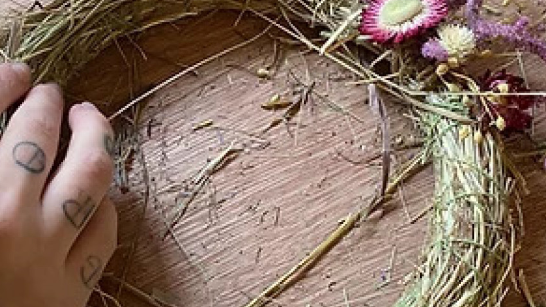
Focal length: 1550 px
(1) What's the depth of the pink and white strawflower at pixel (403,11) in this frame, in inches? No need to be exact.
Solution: Around 30 in.
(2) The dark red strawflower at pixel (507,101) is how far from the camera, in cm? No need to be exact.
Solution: Around 75 cm.
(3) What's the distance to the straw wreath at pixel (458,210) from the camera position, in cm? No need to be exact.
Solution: Around 71 cm.
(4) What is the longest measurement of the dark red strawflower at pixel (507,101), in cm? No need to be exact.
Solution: Around 3 cm.
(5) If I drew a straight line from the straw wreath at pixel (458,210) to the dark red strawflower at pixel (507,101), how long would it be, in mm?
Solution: Around 64 mm.
